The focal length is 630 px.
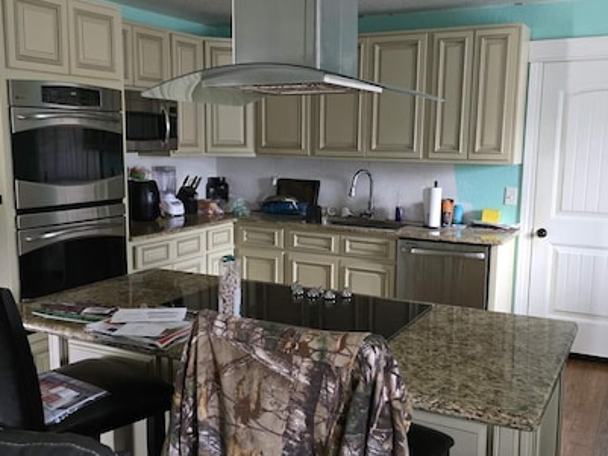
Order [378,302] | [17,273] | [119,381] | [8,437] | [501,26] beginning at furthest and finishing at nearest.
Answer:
[501,26] → [17,273] → [378,302] → [119,381] → [8,437]

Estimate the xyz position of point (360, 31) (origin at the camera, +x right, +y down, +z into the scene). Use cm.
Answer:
(42, -148, 476)

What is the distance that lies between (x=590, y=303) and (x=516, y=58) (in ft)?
5.61

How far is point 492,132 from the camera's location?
13.6 ft

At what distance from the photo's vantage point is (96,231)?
3.57 metres

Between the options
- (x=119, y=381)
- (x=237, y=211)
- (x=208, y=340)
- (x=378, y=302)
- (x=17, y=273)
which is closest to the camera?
(x=208, y=340)

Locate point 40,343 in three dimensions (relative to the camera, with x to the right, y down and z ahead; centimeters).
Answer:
(-143, 63, 345)

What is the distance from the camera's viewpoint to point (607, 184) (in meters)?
4.13

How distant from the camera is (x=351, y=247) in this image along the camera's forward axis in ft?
14.6

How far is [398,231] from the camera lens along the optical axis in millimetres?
4289

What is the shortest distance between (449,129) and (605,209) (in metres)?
1.14

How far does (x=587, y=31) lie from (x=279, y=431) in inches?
150

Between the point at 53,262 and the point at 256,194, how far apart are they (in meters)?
2.33

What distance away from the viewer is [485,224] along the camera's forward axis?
446 centimetres

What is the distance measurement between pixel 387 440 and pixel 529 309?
3572 mm

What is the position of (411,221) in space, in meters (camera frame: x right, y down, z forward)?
(0.80, -0.04, 4.73)

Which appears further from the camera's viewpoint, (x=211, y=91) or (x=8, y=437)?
(x=211, y=91)

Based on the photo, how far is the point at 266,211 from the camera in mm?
5100

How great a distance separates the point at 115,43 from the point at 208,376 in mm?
2851

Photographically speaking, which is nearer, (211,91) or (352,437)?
(352,437)

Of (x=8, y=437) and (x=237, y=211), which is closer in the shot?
(x=8, y=437)

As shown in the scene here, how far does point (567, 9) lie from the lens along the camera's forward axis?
13.5 feet

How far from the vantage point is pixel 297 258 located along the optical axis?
466 cm
